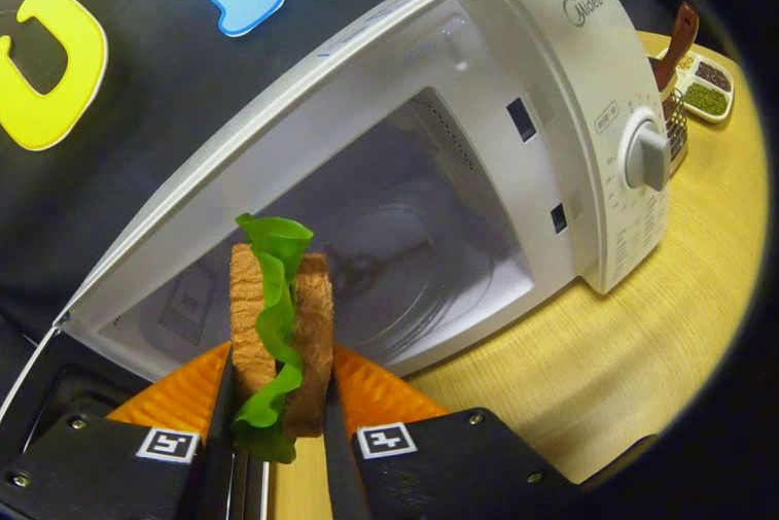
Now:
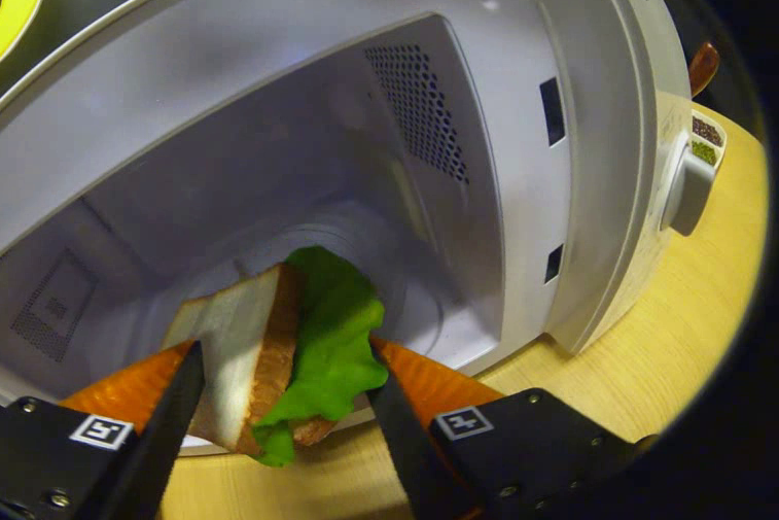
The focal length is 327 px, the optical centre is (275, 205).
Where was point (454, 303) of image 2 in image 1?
[500, 254]
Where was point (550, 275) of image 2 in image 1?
[559, 228]
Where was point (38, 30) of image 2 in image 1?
[112, 72]
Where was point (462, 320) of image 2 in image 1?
[507, 268]
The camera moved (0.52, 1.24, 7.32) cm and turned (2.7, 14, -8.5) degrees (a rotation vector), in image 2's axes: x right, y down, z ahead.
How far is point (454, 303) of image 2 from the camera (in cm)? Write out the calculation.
Same point in image 1: (500, 254)
Lens distortion: too large to triangulate
Depth by eye: about 16.1 cm
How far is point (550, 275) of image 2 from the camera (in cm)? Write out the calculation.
Same point in image 1: (559, 228)
Lens distortion: too large to triangulate
Depth by eye: about 10.5 cm
